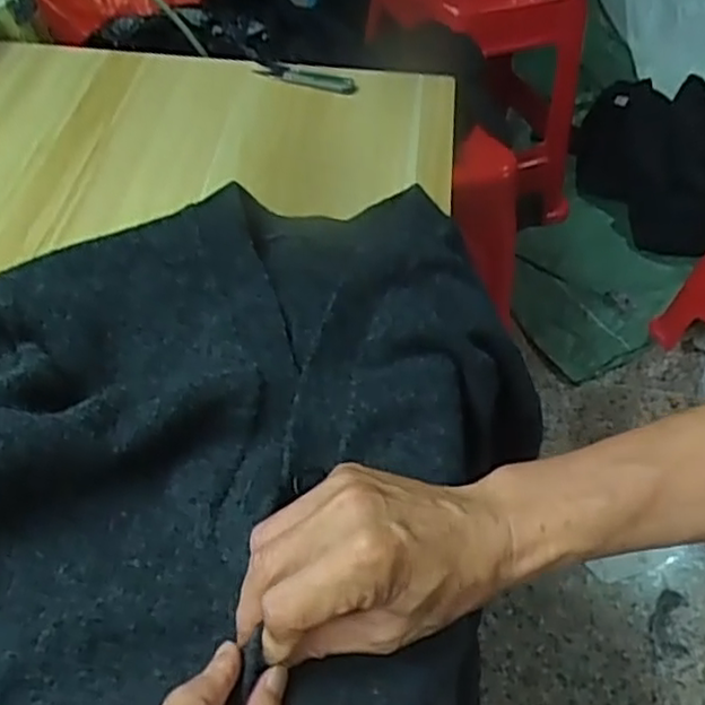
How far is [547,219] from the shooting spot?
1.692m

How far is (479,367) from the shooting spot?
1.693 feet

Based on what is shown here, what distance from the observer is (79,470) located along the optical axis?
40.7 centimetres

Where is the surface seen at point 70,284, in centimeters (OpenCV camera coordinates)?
(-18.5, -4.5, 50.5)

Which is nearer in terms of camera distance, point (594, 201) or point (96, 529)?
point (96, 529)

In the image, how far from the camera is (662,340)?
4.818 feet

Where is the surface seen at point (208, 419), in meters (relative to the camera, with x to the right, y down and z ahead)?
(-0.083, 0.039, 0.442)

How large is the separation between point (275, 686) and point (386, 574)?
3.21 inches

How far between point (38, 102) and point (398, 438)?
0.482 meters

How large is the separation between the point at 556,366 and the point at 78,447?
116.6cm

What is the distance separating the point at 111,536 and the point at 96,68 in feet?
1.630

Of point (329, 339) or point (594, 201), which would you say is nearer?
point (329, 339)

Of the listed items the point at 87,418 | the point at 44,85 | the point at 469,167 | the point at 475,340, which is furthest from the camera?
the point at 469,167

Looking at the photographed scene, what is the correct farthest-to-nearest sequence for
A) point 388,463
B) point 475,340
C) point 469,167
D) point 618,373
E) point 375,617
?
point 618,373 → point 469,167 → point 475,340 → point 388,463 → point 375,617

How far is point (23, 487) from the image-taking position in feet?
1.291

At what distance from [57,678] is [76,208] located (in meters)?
0.375

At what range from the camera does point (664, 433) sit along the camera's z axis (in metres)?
0.387

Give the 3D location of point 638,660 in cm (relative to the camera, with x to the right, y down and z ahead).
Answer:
(40.6, 43.6, 108.7)

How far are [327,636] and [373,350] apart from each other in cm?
19.5

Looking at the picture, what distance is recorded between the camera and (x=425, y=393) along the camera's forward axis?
1.566ft

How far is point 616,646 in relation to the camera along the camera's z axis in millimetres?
1096

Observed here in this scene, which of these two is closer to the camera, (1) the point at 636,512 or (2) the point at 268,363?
(1) the point at 636,512

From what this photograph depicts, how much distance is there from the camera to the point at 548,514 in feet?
1.228
